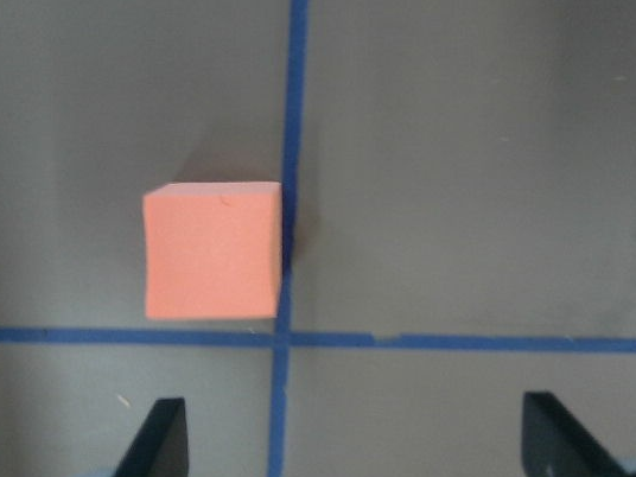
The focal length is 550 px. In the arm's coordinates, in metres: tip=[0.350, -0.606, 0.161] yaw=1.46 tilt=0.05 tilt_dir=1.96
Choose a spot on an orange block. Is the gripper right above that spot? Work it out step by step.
Orange block: at (214, 231)
Going straight down, the gripper lands at: (321, 287)
Offset right in the picture ≈ -0.052 m
Offset up in the picture ≈ 0.042 m
Picture right, in the arm's axes = (cos(yaw), sin(yaw)) = (cos(1.46), sin(1.46)) = (0.111, 0.994)
Picture up, in the arm's axes = (-sin(yaw), cos(yaw)) = (-0.994, 0.111)
Move = offset right × picture right + offset up × picture up = -0.052 × (0.111, 0.994) + 0.042 × (-0.994, 0.111) = (-0.048, -0.047) m
Goal = tip + move = (0.350, -0.606) + (-0.048, -0.047) = (0.302, -0.653) m
Length of the move = √((-0.048)² + (-0.047)²) = 0.067 m
Lined up (within 0.02 m)? 0.067 ≥ 0.02, so no
